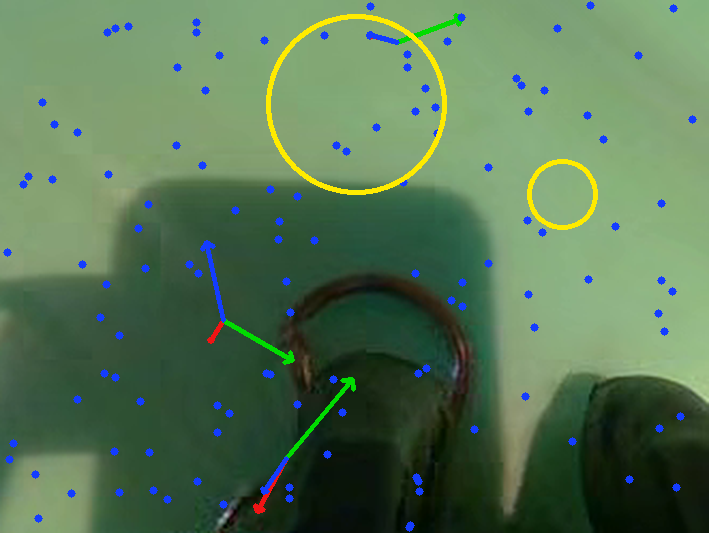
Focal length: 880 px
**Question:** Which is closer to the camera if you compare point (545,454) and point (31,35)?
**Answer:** point (545,454)

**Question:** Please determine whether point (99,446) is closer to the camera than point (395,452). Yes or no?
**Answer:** no

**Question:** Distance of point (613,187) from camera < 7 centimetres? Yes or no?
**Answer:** no

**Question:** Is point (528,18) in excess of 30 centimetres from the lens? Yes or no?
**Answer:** no

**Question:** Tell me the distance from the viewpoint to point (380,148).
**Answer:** 12 centimetres

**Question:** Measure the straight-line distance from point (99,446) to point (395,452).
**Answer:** 5 centimetres

